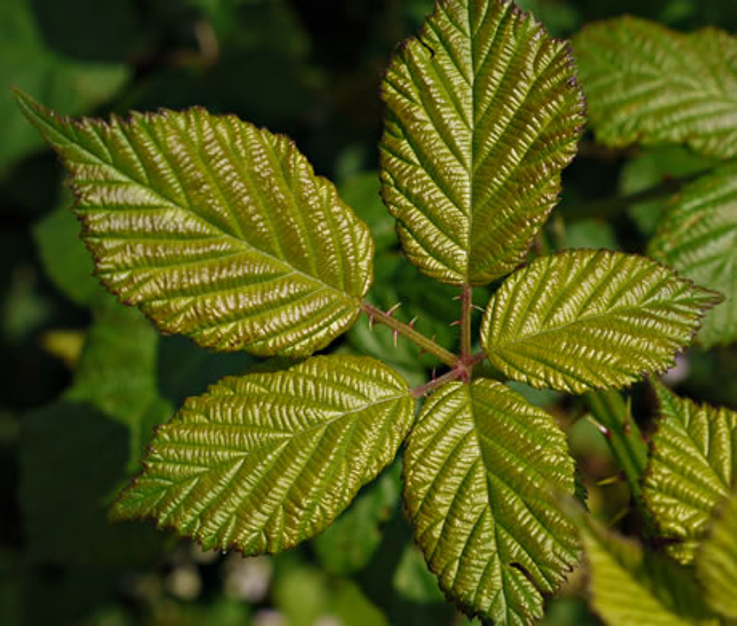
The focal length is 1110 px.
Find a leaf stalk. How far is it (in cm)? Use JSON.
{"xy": [410, 334], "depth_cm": 20.8}
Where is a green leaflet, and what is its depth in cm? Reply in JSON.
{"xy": [212, 227], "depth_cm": 19.8}
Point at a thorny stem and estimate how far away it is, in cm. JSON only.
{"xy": [622, 440], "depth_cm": 22.4}
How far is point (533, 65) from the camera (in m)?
0.200
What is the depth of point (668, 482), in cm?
20.1
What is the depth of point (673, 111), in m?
0.264
